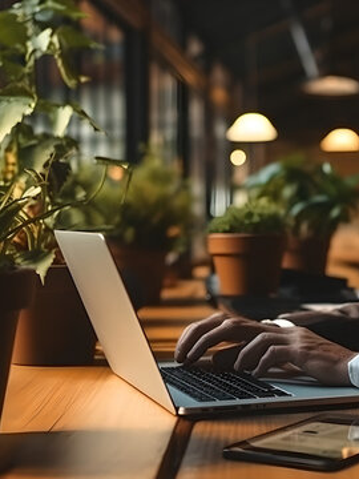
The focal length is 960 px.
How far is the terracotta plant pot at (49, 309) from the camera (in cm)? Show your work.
Edges: (54, 265), (54, 366)
Physical size ≈ 18.8 cm
Size in pixels = 366 - 265 = 101 px
Depth = focal length * physical size / size in pixels = 960 * 18.8 / 101 = 178.7 cm
